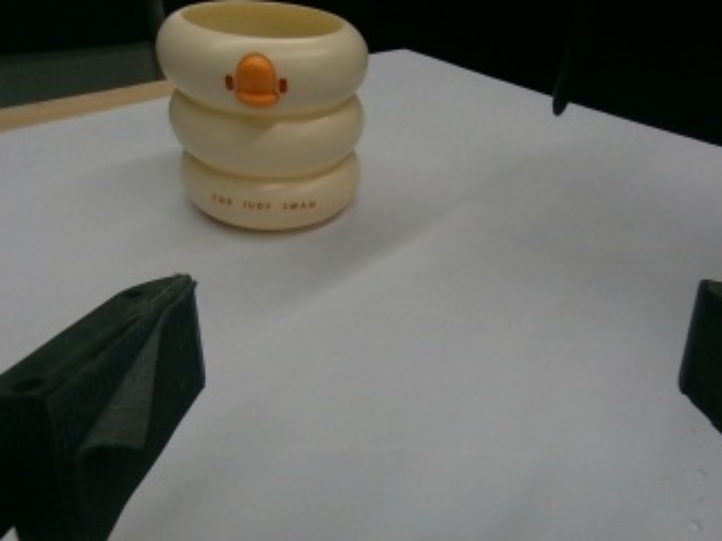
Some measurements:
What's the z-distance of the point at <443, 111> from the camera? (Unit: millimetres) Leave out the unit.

450

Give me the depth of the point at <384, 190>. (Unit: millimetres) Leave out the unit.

323

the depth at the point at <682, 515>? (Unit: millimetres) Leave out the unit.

161

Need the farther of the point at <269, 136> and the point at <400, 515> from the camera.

point at <269, 136>

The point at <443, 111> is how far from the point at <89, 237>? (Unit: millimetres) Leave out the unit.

315

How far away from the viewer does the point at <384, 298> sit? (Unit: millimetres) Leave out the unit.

240

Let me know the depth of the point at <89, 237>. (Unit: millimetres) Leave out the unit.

263

